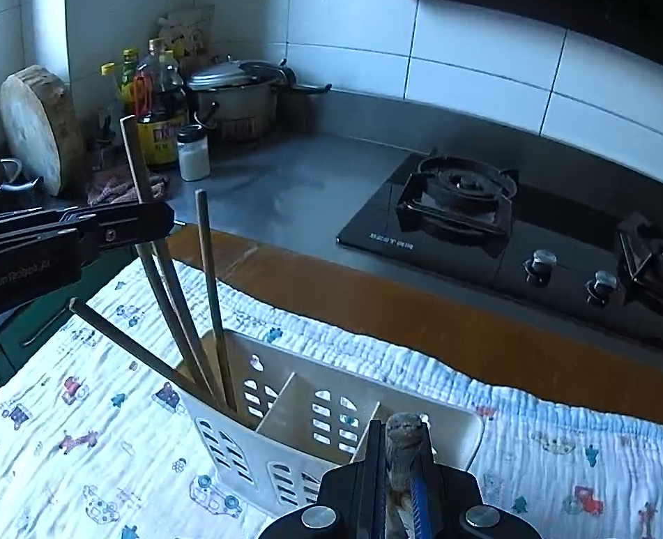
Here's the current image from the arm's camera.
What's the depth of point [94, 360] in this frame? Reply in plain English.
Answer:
The estimated depth of point [94, 360] from the camera is 45.1 cm.
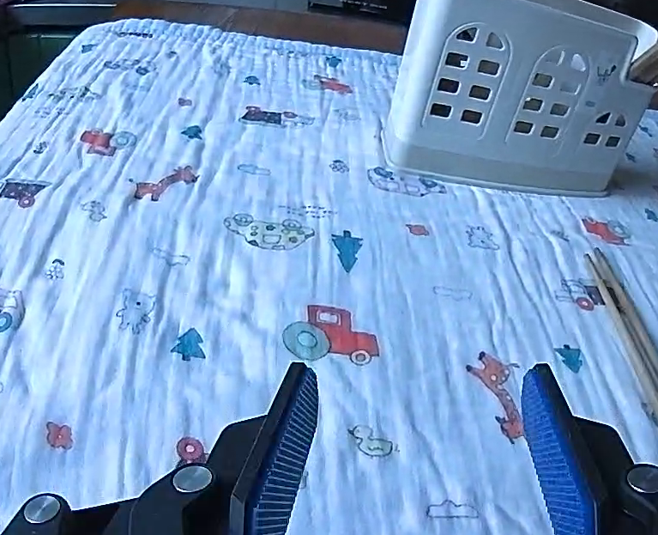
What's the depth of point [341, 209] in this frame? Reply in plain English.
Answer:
The estimated depth of point [341, 209] from the camera is 33.2 cm.
